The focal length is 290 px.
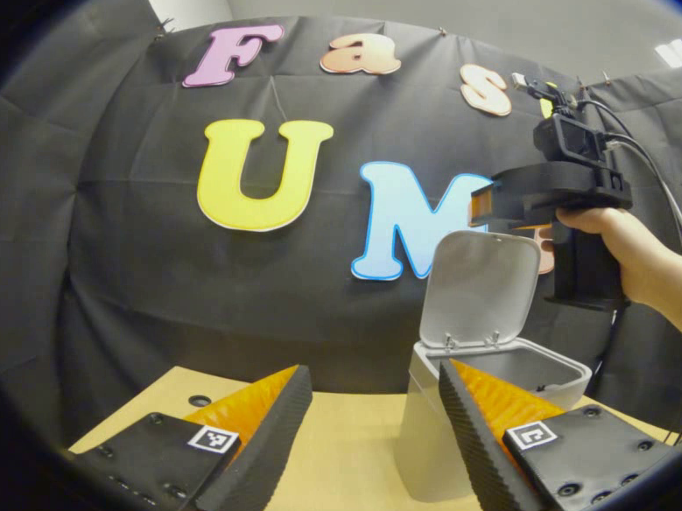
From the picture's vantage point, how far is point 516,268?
1.402ft

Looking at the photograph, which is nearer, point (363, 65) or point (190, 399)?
point (190, 399)

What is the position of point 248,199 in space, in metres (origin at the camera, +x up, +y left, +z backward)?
(0.157, 0.239, -0.675)

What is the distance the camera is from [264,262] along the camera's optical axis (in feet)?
2.244

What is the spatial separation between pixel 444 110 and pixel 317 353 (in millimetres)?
874

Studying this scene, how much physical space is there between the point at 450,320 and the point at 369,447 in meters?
0.357

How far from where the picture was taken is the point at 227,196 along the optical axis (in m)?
0.671

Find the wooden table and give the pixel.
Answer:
(337, 464)

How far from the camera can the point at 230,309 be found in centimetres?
68.1

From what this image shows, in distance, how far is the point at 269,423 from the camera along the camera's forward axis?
0.287 ft

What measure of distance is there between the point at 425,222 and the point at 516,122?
557mm

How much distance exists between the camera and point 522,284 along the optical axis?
1.423 ft

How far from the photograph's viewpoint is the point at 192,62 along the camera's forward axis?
0.653 metres

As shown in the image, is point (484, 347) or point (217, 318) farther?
point (217, 318)

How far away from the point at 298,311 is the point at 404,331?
28.3cm

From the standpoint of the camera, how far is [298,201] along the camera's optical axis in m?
0.684

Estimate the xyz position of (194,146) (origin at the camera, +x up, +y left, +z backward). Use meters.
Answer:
(0.342, 0.426, -0.667)
